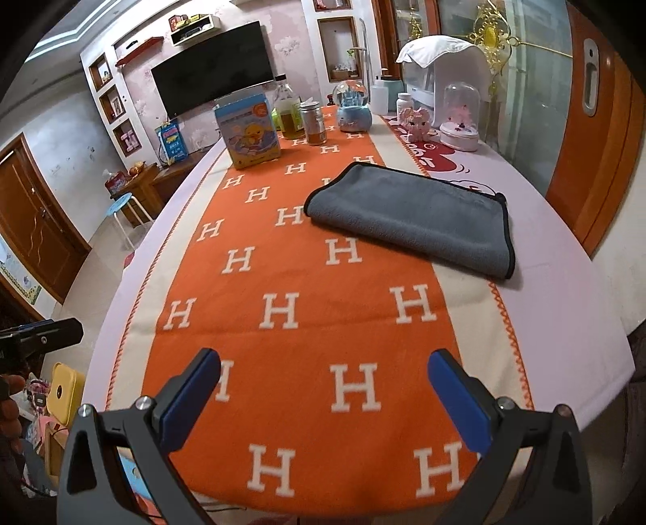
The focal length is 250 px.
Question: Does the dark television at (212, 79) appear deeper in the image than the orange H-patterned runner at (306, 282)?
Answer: yes

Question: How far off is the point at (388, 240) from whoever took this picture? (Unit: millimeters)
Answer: 307 millimeters

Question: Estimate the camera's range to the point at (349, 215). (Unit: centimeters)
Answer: 33 centimeters

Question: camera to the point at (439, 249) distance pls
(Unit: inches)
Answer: 11 inches

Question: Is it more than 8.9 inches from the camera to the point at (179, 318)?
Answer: yes

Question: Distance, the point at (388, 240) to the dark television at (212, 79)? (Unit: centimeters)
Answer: 236 centimeters

